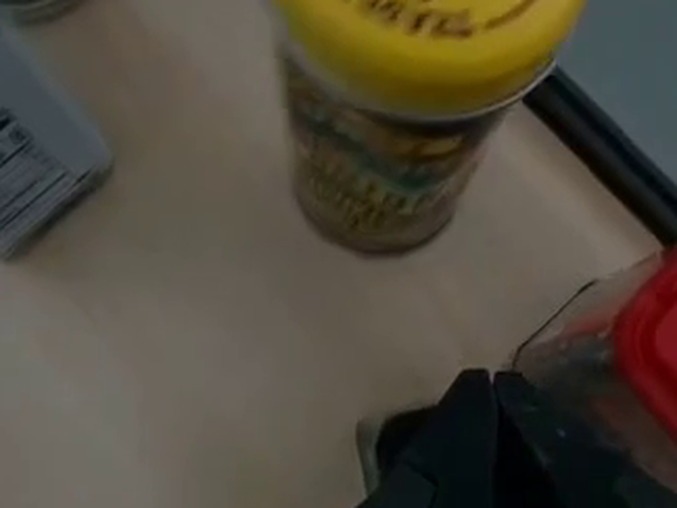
### Depth to the yellow-lidded jar @ 423,34, please. Reply in plain English.
I'd estimate 90 millimeters.

### depth from camera for the point at 500,78
Reply in plain English.
Close to 95 millimeters.

### depth of the point at 627,477
Reply in plain English.
About 66 millimeters from the camera.

### distance camera the point at 569,3
Reply in plain English.
The point at 569,3 sits about 93 millimeters away.

### Next, the distance between the yellow-lidded jar @ 423,34 and the point at 569,3. Reply in plain English.
Just about 22 millimeters.

